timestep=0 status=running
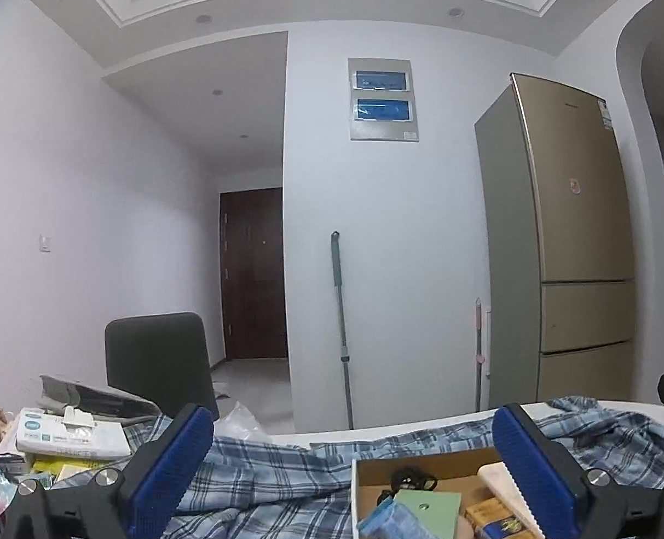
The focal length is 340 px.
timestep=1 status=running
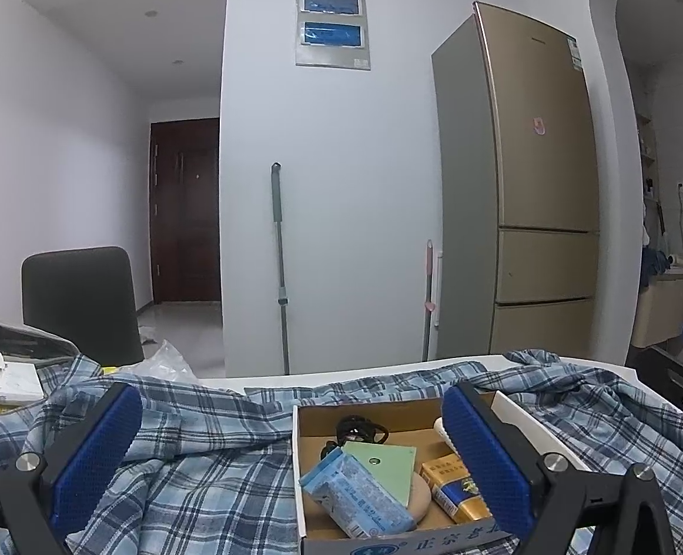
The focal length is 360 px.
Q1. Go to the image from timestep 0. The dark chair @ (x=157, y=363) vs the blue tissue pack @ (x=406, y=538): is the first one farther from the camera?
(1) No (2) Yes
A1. 2

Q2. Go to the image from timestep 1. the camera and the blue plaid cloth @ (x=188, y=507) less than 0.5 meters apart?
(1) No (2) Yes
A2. 2

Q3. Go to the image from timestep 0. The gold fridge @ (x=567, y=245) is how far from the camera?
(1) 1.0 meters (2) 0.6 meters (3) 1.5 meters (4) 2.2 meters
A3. 1

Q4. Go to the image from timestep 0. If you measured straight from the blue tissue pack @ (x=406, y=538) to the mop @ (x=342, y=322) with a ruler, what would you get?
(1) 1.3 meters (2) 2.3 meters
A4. 1

